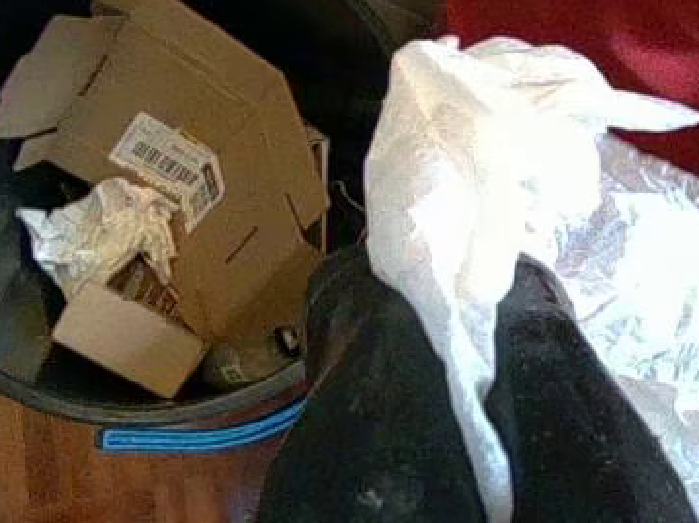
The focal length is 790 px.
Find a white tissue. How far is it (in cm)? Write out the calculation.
Location: (84, 241)
Edge pixels: (33, 246), (168, 227)
Span in the image = sqrt((168 - 33)^2 + (246 - 227)^2) = 136 px
Actual span: about 9.2 cm
Depth = focal length * actual span / span in the image = 790 * 9.2 / 136 = 53.4 cm
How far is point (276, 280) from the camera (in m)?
0.52
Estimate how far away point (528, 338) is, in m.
0.07
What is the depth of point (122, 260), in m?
0.58
